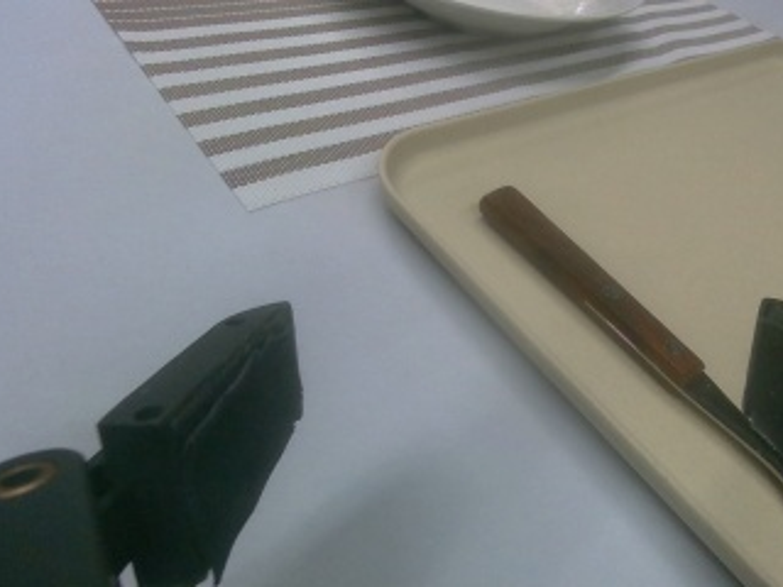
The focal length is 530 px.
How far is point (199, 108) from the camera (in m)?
0.23
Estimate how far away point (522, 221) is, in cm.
19.9
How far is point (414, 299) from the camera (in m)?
0.18
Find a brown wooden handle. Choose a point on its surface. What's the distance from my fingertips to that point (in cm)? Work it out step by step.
Where the fingertips would meet: pixel (515, 329), depth ~ 11.4 cm
Brown wooden handle: pixel (517, 221), depth ~ 19.9 cm
Forward = object depth - fingertip depth = 19.9 - 11.4 = 8.5 cm
Right of the fingertips ~ 0.8 cm
Down from the fingertips ~ -3.5 cm
Distance = sqrt(forward**2 + right**2 + down**2) = sqrt(8.5**2 + 0.8**2 + (-3.5)**2) = 9.2 cm
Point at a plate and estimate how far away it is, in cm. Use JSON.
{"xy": [749, 177], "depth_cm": 27.3}
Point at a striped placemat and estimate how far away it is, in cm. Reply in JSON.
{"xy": [294, 79], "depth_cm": 26.0}
